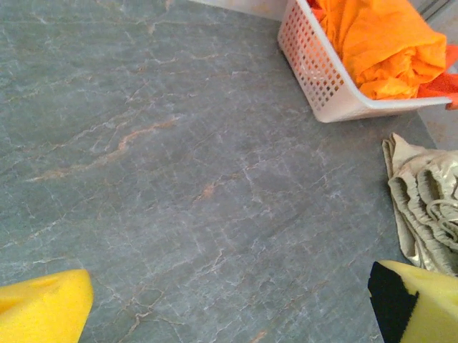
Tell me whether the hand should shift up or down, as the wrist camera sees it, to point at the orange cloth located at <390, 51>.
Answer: up
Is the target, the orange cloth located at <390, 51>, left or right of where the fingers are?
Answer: right
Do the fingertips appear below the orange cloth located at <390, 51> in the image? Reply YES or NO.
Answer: YES
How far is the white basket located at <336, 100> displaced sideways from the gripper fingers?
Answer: 15.7 cm right
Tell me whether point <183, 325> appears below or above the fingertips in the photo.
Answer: below
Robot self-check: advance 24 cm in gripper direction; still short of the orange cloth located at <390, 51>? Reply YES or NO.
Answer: YES
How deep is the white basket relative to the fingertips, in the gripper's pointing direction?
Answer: 35.1 cm
